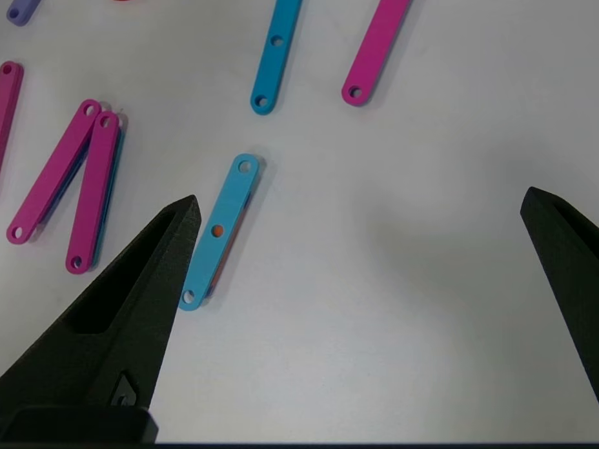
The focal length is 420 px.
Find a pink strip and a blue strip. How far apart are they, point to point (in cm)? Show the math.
Pink strip: pixel (373, 53), depth ≈ 30.2 cm
Blue strip: pixel (241, 180), depth ≈ 30.1 cm
Gap in the image plane ≈ 13.2 cm
Depth gap = 30.2 - 30.1 = 0.1 cm
Total distance = √(gap in the image plane² + depth gap²) = √(13.2² + 0.1²) = 13.2 cm
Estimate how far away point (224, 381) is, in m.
0.291
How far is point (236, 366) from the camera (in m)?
0.291
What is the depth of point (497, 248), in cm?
27.6
